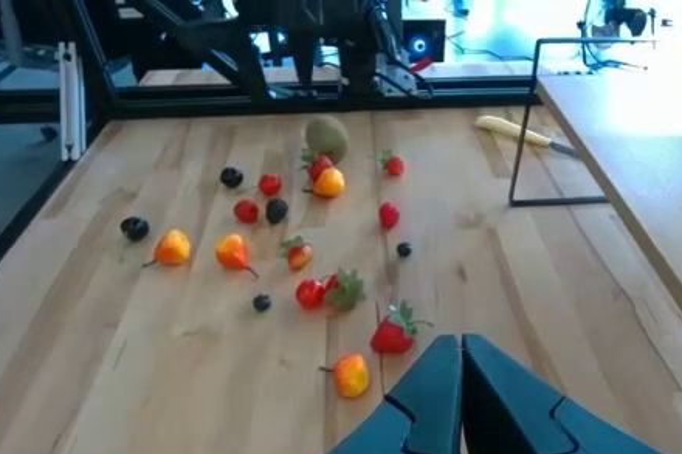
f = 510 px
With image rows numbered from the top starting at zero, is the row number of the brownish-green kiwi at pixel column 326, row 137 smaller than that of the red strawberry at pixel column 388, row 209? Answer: yes
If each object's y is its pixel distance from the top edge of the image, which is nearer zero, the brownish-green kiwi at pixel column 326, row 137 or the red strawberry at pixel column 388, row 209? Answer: the brownish-green kiwi
